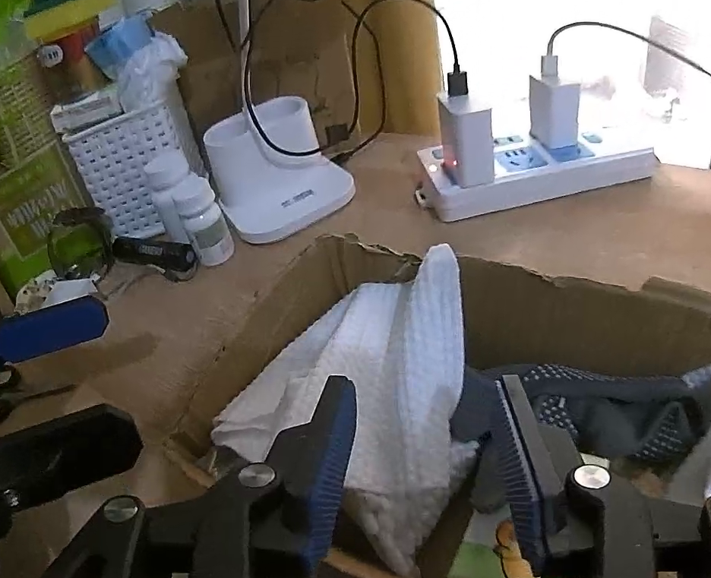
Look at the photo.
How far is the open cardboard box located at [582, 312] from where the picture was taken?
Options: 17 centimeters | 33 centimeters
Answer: 17 centimeters
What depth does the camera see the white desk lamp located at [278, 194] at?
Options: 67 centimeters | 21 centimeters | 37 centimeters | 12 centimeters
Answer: 37 centimeters
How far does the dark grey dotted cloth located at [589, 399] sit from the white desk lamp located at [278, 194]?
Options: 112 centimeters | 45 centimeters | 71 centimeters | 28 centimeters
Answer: 28 centimeters
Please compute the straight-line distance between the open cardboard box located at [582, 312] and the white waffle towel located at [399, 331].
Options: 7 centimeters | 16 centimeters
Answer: 7 centimeters
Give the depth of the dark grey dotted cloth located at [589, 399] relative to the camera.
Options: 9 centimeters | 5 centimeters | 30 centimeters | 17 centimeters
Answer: 17 centimeters
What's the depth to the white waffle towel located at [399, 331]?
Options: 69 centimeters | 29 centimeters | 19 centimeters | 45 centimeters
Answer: 19 centimeters
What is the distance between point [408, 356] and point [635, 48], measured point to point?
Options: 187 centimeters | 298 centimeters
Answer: 187 centimeters
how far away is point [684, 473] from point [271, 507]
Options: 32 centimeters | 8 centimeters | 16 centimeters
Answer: 16 centimeters
